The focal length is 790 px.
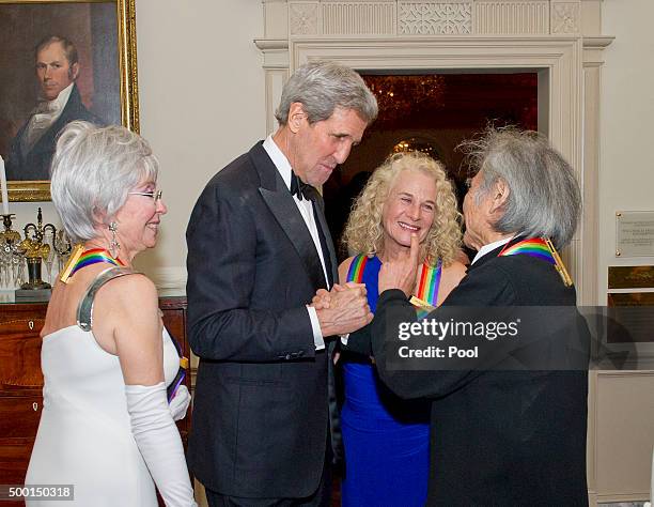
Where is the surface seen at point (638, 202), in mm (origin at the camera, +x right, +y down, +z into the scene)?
(1808, -295, 4570)

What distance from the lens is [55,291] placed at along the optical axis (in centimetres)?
193

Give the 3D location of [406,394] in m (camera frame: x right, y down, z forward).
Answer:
(0.19, 0.34, 1.89)

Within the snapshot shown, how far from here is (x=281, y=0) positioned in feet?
13.9

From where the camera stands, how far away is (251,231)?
2109 mm

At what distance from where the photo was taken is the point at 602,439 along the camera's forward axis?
4609 millimetres

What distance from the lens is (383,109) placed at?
32.0ft

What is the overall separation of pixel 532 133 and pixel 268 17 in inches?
96.5

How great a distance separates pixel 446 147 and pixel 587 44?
6.03m

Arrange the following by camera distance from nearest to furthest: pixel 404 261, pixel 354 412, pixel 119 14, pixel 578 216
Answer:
pixel 578 216
pixel 404 261
pixel 354 412
pixel 119 14

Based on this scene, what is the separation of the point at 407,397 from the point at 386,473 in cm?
115

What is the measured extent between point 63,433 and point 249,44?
2.93m

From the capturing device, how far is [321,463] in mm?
2275

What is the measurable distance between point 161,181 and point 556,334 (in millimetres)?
2913

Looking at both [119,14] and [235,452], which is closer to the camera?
[235,452]

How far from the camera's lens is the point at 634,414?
15.2 ft

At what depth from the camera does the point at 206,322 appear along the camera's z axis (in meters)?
2.07

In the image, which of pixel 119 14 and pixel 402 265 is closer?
pixel 402 265

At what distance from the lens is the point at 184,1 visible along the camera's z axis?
4266 mm

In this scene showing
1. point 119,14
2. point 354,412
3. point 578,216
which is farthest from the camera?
point 119,14

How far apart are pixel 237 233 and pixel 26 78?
8.44 feet

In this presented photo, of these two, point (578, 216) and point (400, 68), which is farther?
point (400, 68)

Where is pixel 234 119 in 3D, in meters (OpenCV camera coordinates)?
(-0.51, -0.74, 4.35)
